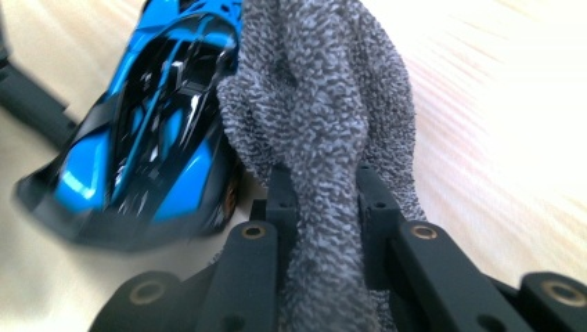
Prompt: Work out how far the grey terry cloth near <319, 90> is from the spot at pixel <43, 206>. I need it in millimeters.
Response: 98 millimeters

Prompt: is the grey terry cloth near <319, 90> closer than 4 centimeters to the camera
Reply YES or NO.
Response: NO

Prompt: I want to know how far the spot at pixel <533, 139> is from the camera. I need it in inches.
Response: 5.8 inches

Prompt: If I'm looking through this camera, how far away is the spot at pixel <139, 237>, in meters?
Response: 0.098 meters

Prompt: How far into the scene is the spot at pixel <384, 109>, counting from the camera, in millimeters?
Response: 95 millimeters

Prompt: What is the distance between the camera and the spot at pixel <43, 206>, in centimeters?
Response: 9.9 centimeters

